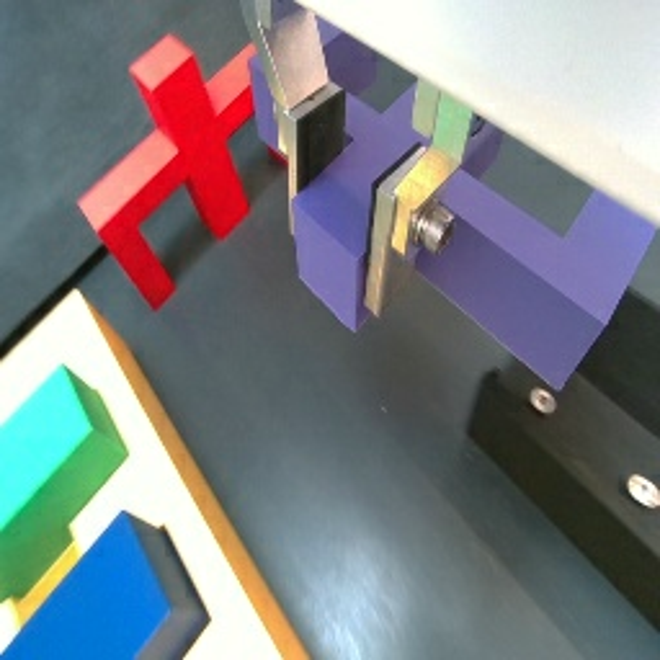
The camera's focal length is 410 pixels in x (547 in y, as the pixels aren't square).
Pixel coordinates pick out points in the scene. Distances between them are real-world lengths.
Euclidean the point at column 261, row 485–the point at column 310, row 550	4.0 centimeters
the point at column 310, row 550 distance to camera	21.2 centimeters
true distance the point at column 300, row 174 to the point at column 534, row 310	9.2 centimeters
